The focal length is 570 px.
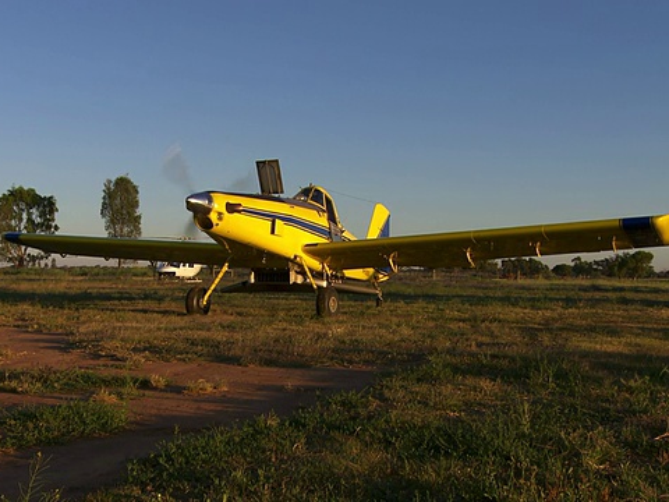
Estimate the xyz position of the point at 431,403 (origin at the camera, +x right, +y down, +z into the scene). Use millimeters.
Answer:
(850, 1343, 5040)

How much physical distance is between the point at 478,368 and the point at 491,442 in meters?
3.09

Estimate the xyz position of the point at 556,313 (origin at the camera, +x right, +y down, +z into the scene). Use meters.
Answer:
(6.20, 1.73, 16.14)

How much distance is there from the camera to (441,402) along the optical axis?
199 inches

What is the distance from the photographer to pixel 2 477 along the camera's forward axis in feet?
11.1

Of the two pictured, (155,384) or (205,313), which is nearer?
(155,384)

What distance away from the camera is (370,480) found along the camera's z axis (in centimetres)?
322

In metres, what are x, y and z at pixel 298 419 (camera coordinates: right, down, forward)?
(-0.28, 1.33, 4.50)

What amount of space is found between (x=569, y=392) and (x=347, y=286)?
1141 cm

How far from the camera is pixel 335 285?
16.3 metres

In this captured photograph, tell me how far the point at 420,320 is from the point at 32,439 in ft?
33.5

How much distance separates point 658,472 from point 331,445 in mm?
1988

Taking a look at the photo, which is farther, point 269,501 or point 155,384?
point 155,384

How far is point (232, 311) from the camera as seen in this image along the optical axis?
51.2ft

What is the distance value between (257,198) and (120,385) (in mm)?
7917

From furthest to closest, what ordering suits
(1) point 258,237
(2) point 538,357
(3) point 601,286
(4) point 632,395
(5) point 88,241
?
(3) point 601,286
(5) point 88,241
(1) point 258,237
(2) point 538,357
(4) point 632,395

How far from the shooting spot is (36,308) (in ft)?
48.5

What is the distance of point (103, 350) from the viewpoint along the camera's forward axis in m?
8.22

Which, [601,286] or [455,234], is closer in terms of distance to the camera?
[455,234]

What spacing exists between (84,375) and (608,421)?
5.18 m

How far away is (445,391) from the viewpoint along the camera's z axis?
5505mm

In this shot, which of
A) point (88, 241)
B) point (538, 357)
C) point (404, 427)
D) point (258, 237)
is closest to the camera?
point (404, 427)

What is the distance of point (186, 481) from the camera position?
3244 millimetres
